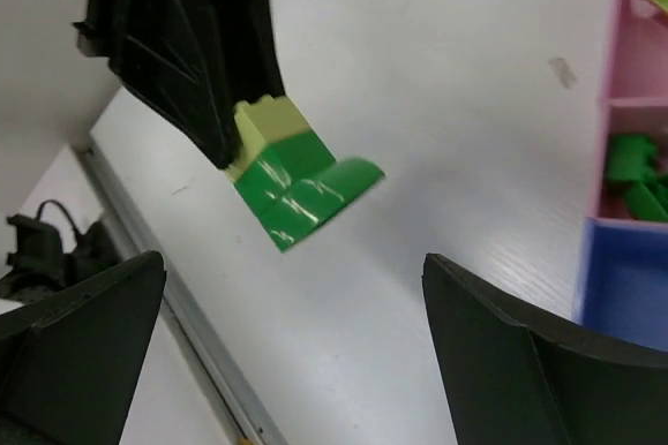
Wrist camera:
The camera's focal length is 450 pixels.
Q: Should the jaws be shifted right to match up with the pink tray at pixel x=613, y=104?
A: yes
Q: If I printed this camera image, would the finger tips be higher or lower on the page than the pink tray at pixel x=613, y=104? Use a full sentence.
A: The finger tips are lower in the camera image.
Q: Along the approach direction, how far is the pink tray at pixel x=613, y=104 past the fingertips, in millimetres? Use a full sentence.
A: Along where the gripper points, the separation between its tips and the pink tray at pixel x=613, y=104 is 135 millimetres.
